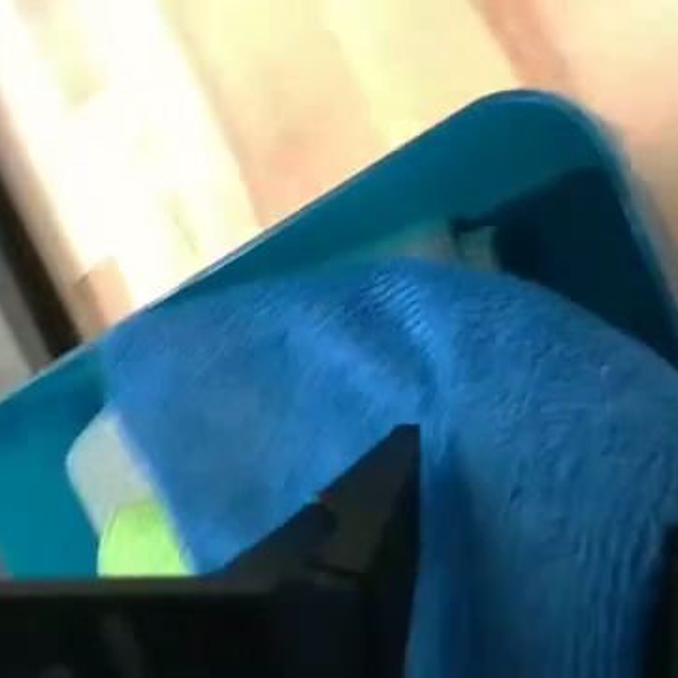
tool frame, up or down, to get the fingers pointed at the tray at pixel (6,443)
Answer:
Move down.
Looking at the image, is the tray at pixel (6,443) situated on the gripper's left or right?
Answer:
The answer is left.
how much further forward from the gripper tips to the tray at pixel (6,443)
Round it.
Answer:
Estimated 11 centimeters.
